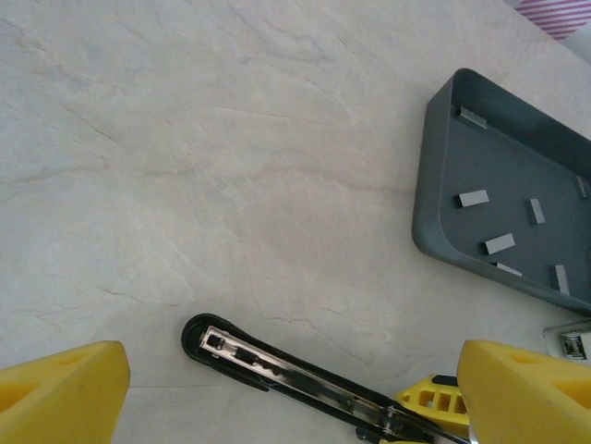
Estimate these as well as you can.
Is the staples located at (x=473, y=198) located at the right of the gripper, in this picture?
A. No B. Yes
B
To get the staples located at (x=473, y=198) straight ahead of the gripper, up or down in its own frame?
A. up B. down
B
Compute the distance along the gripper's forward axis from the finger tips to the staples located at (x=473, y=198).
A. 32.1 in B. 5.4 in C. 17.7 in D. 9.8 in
D
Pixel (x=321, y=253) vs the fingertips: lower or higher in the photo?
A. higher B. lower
A
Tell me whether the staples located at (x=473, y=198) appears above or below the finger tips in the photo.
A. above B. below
A
